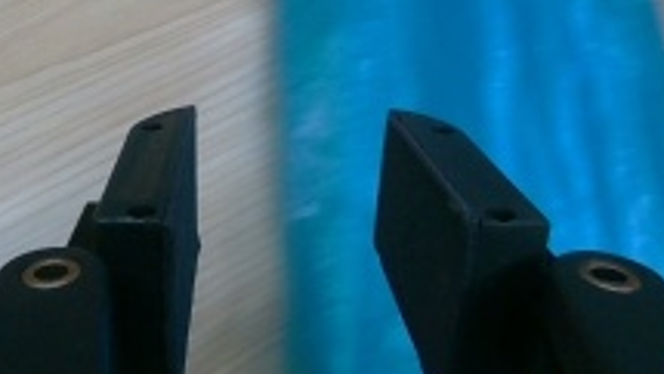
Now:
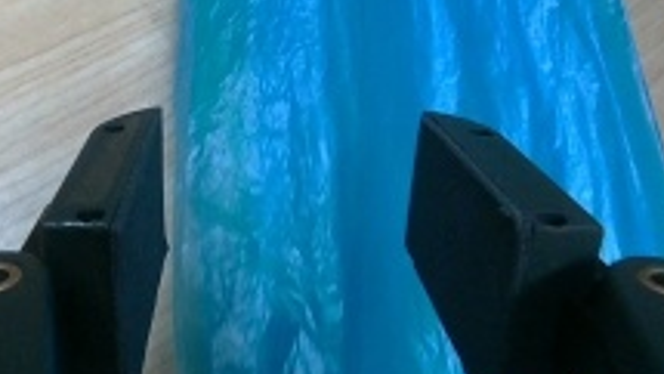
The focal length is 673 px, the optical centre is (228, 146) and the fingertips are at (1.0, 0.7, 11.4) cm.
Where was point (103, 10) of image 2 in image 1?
out of view
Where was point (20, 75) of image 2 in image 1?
[139, 44]
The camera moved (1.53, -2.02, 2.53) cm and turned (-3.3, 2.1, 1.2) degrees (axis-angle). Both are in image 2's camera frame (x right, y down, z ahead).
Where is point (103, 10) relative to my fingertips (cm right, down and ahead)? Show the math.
Match in image 1: out of view, so can't triangulate
Depth by eye ≈ 15.2 cm
Right of the camera = (x - centre x) * depth / focal length = (103 - 228) * 15.2 / 673 = -2.8 cm
Down from the camera = (y - centre y) * depth / focal length = (10 - 146) * 15.2 / 673 = -3.1 cm
Offset = (right, down, depth) - fingertips = (-2.8, -3.1, 15.2) - (1.0, 0.7, 11.4) = (-3.8, -3.8, 3.8) cm
Would the fingertips close on that exact spot? no
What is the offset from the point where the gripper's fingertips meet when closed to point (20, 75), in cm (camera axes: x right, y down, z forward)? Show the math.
Match in image 1: (139, 44)
Lens distortion: small
Without the rotation = (139, 44) rotated by (3.3, -2.1, -1.2) degrees = (110, 5)
Parallax in x = 110 - 20 = 90 px
Pixels from centre = 110 - 228 = -118 px
Depth = (focal length * move right - pixels from centre * move ahead) / parallax = (673 * 1.53 - (-118) * 2.53) / 90 = (1029.69 - (-298.54)) / 90 = 1328.23 / 90 = 14.8 cm
Right of the camera = (x - centre x) * depth / focal length = (20 - 228) * 14.8 / 673 = -4.6 cm
Down from the camera = (y - centre y) * depth / focal length = (75 - 146) * 14.8 / 673 = -1.6 cm
Offset = (right, down, depth) - fingertips = (-4.6, -1.6, 14.8) - (1.0, 0.7, 11.4) = (-5.6, -2.3, 3.4) cm
Would the fingertips close on that exact spot? no
